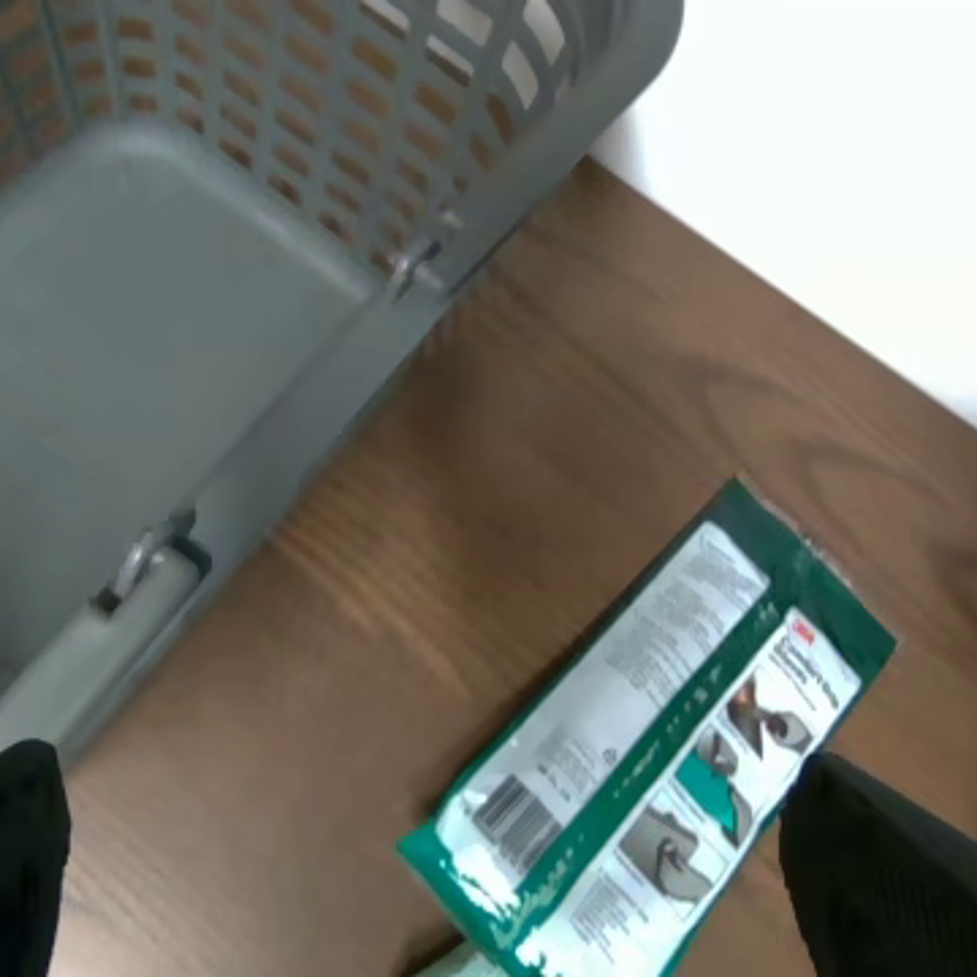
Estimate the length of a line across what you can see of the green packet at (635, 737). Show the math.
True size ≈ 13.1 cm
Opposite edges: (563, 675), (753, 841)
Apparent size = √((753 - 563)² + (841 - 675)²) = 252 px
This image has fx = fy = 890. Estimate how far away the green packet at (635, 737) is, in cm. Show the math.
Distance from the camera = focal length × true size / apparent size = 890 × 13.1 / 252 = 46.3 cm
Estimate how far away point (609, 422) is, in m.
0.540
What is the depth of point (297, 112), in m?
0.457
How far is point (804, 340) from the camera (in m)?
0.587
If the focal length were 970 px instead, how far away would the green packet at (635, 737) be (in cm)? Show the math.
Distance from the camera = focal length × true size / apparent size = 970 × 13.1 / 252 = 50.4 cm
